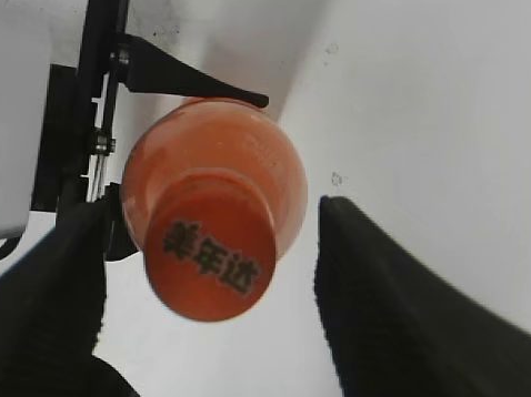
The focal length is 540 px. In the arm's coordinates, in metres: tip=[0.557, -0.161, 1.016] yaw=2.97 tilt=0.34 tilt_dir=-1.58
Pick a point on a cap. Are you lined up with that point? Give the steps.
Cap: at (210, 255)
Where the gripper would land: (212, 244)
Error right in the picture: about 0.001 m
Error up in the picture: about 0.002 m
Picture right, in the arm's axes = (cos(yaw), sin(yaw)) = (cos(2.97), sin(2.97)) = (-0.985, 0.171)
Picture up, in the arm's axes = (-sin(yaw), cos(yaw)) = (-0.171, -0.985)
Move = error right * picture right + error up * picture up = 0.001 * (-0.985, 0.171) + 0.002 * (-0.171, -0.985) = (-0.001, -0.002) m
Goal = tip + move = (0.557, -0.161) + (-0.001, -0.002) = (0.556, -0.163) m
Distance to move = sqrt((-0.001)^2 + (-0.002)^2) = 0.002 m
Lined up (within 0.02 m)? 0.002 < 0.02, so yes
